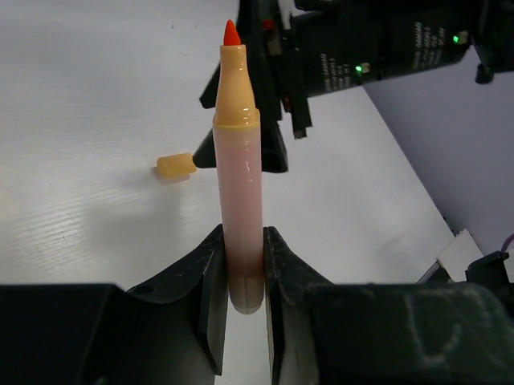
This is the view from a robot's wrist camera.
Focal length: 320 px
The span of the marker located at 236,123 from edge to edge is 14 mm.
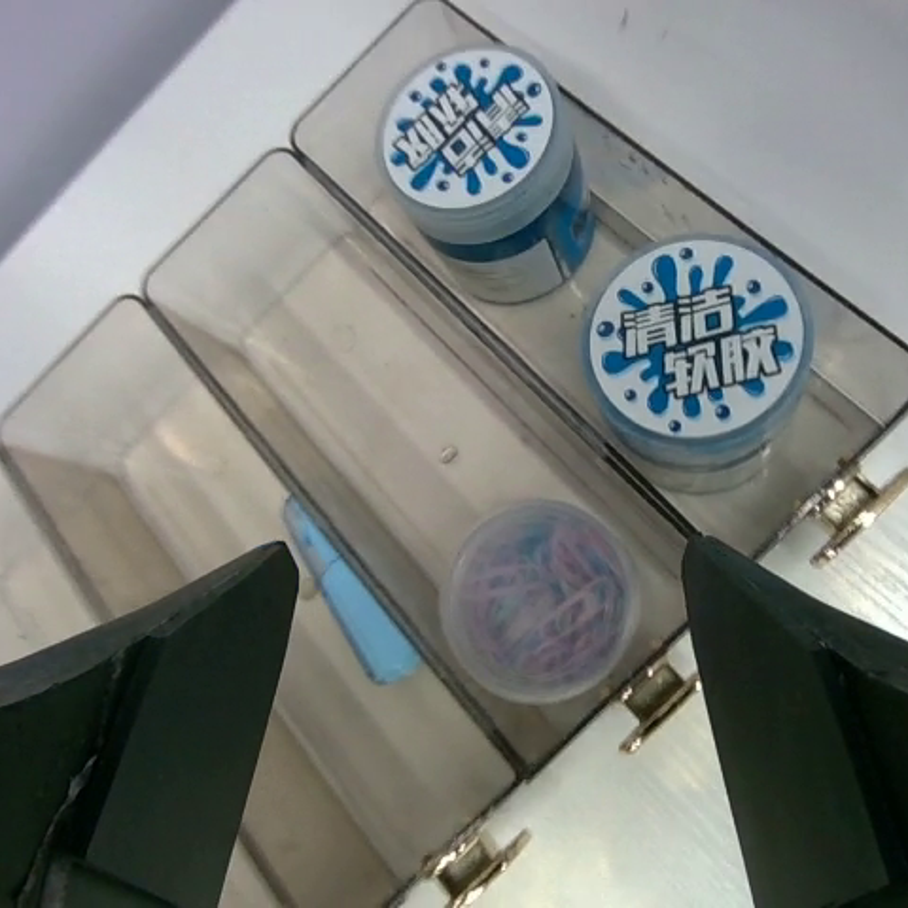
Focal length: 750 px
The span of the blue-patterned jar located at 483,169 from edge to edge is 59 mm.
